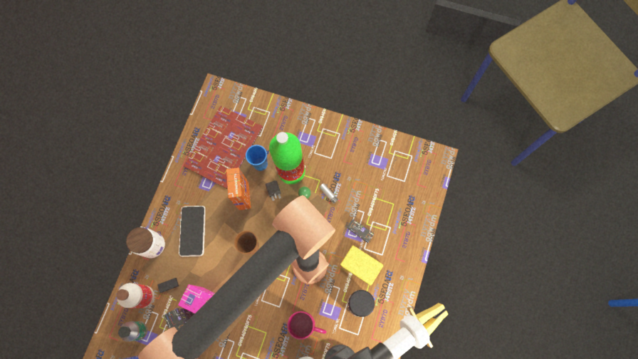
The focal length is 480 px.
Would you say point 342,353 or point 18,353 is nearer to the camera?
point 342,353

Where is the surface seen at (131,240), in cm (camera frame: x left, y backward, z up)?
(54.5, -140.5, -17.7)

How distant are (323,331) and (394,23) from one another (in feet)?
5.460

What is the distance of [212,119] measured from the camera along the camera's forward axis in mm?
1609

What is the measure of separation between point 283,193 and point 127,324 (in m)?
0.590

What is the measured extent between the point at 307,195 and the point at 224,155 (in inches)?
12.12

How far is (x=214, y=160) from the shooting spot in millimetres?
1570

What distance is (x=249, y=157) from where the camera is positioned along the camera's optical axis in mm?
1515

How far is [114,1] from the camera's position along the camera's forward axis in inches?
98.90

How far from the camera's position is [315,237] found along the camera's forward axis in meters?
0.836

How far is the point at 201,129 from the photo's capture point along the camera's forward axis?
5.290 ft

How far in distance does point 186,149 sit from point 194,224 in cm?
25.3

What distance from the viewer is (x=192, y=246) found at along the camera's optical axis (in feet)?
4.922

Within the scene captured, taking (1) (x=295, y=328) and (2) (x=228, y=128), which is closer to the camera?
(1) (x=295, y=328)

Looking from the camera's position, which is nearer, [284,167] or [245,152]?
[284,167]

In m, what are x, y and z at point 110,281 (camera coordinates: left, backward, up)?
(0.916, -2.128, -0.446)

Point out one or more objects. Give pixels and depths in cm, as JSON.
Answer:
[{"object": "bottle", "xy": [134, 295], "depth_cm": 135.1}, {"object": "box", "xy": [360, 231], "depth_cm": 148.8}, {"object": "block", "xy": [168, 285], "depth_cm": 146.4}]

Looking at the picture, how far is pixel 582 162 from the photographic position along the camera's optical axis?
7.277 feet
